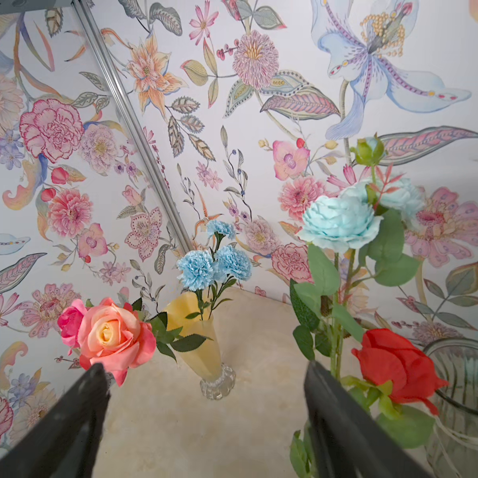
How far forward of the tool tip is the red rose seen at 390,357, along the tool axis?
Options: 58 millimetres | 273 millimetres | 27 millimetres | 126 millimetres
126 millimetres
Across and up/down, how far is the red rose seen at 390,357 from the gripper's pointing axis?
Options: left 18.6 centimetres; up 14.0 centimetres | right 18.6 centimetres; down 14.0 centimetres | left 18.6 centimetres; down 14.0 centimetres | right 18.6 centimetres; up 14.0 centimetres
right 18.6 centimetres; down 14.0 centimetres
